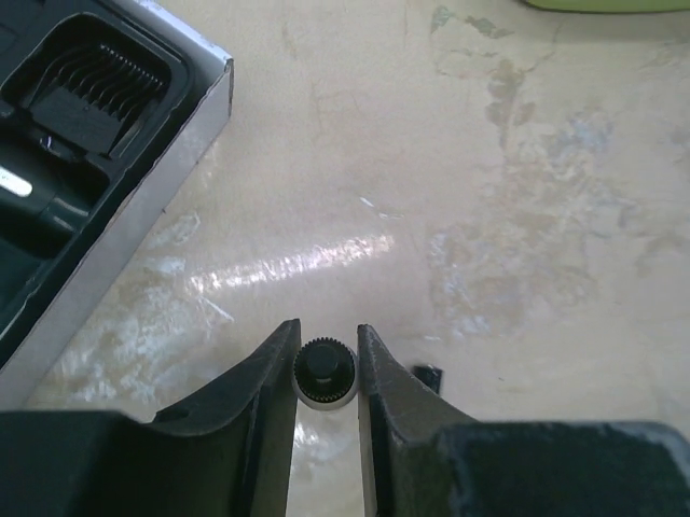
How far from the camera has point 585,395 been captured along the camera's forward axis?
0.308 metres

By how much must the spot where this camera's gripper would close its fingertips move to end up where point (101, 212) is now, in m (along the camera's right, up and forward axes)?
(-0.099, 0.046, 0.031)

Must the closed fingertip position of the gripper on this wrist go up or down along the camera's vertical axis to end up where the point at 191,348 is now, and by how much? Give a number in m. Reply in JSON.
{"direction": "down", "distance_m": 0.024}

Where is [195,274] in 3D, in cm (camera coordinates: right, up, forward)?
(-8.9, -0.7, 24.0)

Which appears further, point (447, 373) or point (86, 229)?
point (447, 373)

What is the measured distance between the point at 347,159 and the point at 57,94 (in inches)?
6.22

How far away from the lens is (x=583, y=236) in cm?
32.7

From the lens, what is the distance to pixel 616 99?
1.174 feet

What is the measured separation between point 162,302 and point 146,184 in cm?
7.4

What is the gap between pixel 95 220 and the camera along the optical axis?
17.8 centimetres

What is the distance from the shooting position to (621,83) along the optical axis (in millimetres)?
362

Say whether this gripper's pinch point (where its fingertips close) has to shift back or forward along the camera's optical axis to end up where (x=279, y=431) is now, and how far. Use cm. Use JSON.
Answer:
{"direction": "back", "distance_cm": 5.0}

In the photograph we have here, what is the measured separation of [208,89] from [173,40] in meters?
0.029

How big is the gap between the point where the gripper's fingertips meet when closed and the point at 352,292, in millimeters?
118

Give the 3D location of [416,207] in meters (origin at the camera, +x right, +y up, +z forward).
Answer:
(0.044, 0.037, 0.287)

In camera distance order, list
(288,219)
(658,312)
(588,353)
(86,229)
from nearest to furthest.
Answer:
(86,229)
(288,219)
(588,353)
(658,312)

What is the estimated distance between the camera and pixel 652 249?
13.68 inches

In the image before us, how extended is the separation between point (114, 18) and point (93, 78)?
0.094 ft

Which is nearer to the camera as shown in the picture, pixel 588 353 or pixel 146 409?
pixel 146 409

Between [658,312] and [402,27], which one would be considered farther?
[658,312]

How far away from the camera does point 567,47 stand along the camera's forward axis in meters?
0.348

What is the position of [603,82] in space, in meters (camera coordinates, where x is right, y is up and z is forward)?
(0.215, 0.154, 0.356)

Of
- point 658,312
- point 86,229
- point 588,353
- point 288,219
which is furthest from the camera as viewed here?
point 658,312

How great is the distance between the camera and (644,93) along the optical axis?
0.369 m

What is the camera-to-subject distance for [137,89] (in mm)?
198

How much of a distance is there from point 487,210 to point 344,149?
113 millimetres

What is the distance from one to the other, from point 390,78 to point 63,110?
20.0cm
